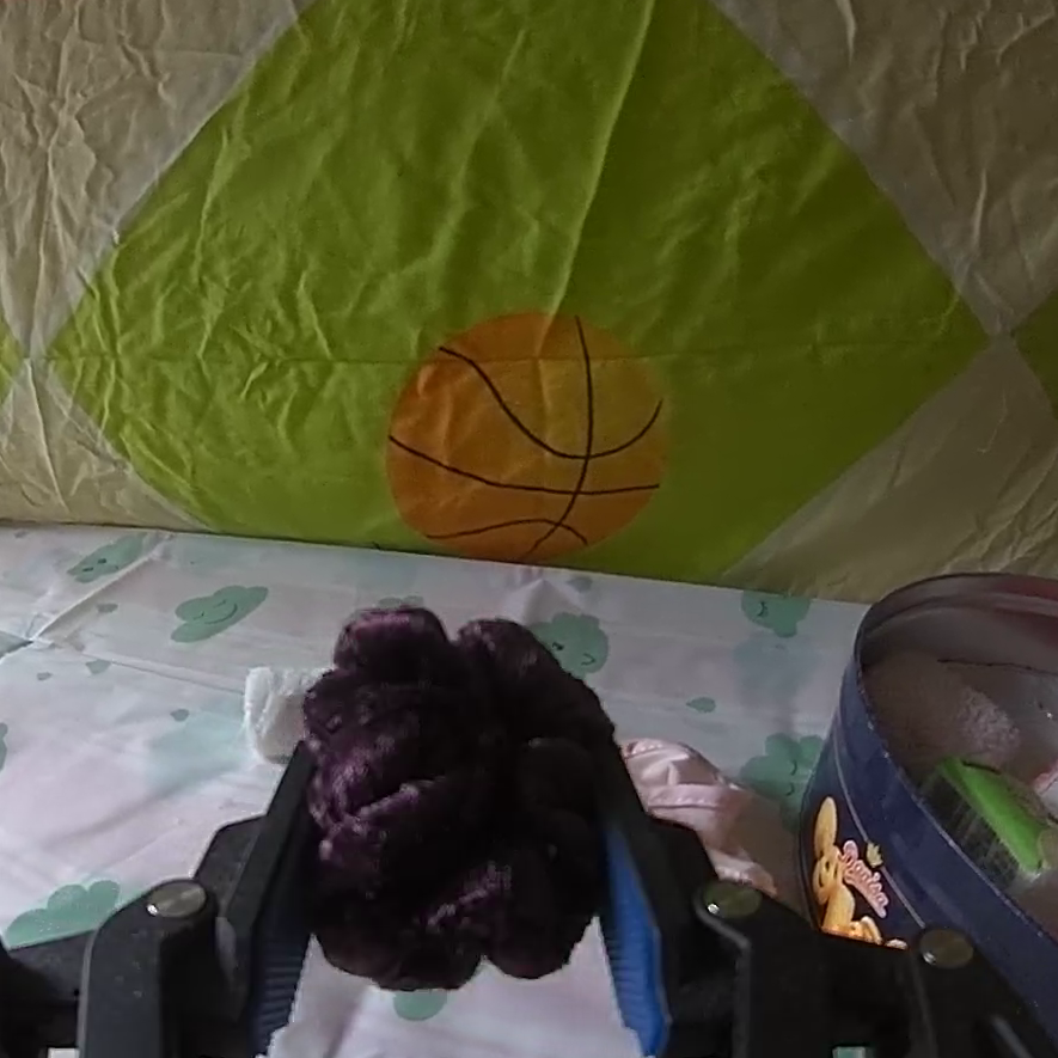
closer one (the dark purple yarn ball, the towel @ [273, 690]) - The dark purple yarn ball.
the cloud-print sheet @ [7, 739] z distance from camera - 27 centimeters.
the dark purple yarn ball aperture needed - 4 centimeters.
